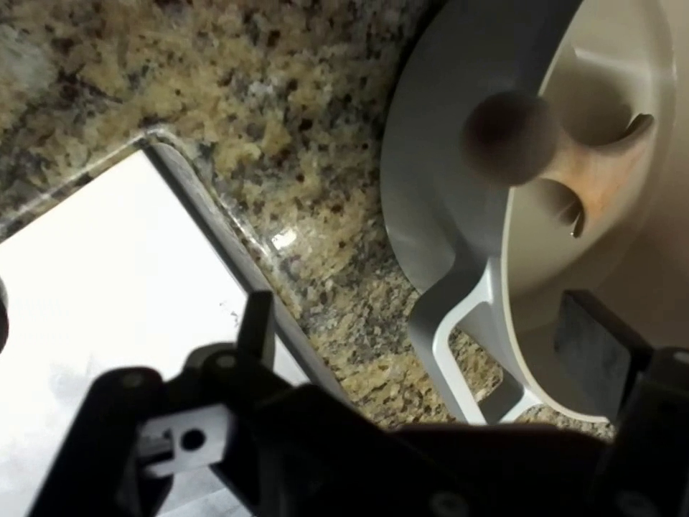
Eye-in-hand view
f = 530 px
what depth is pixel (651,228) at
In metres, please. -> 0.374 m
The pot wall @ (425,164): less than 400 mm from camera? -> yes
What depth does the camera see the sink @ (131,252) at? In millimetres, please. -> 389 mm
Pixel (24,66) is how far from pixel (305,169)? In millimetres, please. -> 128 mm
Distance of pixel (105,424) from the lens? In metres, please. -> 0.092 m
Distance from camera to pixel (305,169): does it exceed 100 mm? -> yes
